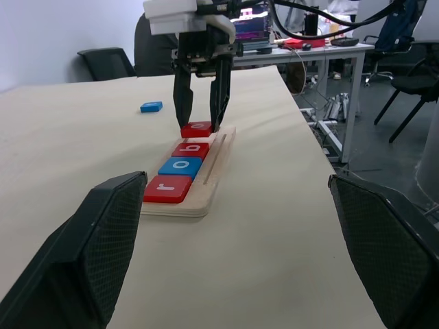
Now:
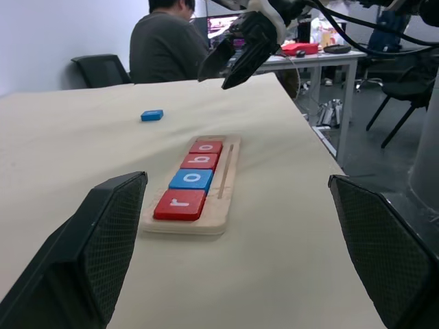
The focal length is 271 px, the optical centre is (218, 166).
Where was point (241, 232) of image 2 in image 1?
[222, 215]
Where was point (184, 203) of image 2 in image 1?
[170, 188]
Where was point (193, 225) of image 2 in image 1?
[176, 207]
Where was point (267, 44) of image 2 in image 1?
moved
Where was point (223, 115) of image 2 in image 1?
hidden
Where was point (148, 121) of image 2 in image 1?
[147, 113]
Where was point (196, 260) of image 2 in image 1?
[176, 239]
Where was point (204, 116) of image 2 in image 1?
[201, 108]
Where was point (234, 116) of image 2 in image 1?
[231, 108]
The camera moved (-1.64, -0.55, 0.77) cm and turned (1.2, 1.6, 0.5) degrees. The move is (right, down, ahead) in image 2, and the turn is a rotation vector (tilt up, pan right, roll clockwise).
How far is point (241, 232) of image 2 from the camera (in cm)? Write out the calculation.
In image 1: (222, 215)
Lens distortion: small
Without the rotation = (222, 215) rotated by (-1.2, -1.6, -0.5) degrees = (215, 221)
Shift in x = 215 − 241 = -26 px
Pixels from centre = 215 − 218 = -3 px
Depth = (focal length × move right − pixels from centre × move ahead) ÷ shift = (271 × (-1.64) − (-3) × 0.77) ÷ (-26) = (-444.44 − (-2.31)) ÷ (-26) = -442.13 ÷ (-26) = 17.0 cm
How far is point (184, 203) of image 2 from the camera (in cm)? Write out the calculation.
In image 1: (170, 188)
Lens distortion: small
Without the rotation = (170, 188) rotated by (-1.2, -1.6, -0.5) degrees = (162, 194)
Shift in x = 162 − 184 = -22 px
Pixels from centre = 162 − 218 = -56 px
Depth = (focal length × move right − pixels from centre × move ahead) ÷ shift = (271 × (-1.64) − (-56) × 0.77) ÷ (-22) = (-444.44 − (-43.12)) ÷ (-22) = -401.32 ÷ (-22) = 18.2 cm
